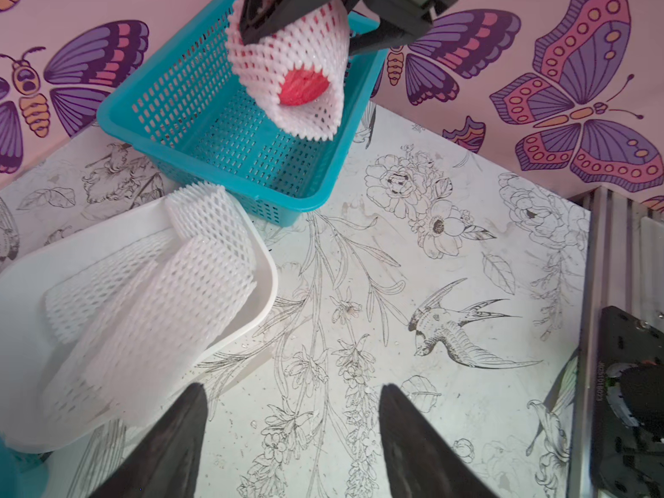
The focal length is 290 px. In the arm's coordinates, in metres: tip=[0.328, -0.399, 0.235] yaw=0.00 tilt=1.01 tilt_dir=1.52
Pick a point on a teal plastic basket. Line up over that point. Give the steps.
Teal plastic basket: pixel (182, 109)
Where the gripper would land: (276, 414)
Offset right in the picture ≈ -0.142 m
Offset up in the picture ≈ 0.343 m
Picture right, in the arm's axes = (cos(yaw), sin(yaw)) = (cos(0.00), sin(0.00)) = (1.000, 0.000)
Picture up, in the arm's axes = (-sin(yaw), cos(yaw)) = (0.000, 1.000)
Move = offset right × picture right + offset up × picture up = -0.142 × (1.000, 0.000) + 0.343 × (0.000, 1.000) = (-0.142, 0.343) m
New position = tip + move = (0.328, -0.399) + (-0.142, 0.343) = (0.186, -0.056) m
Length of the move = √((-0.142)² + 0.343²) = 0.371 m
Lined up before the move (within 0.02 m)? 0.371 ≥ 0.02, so no
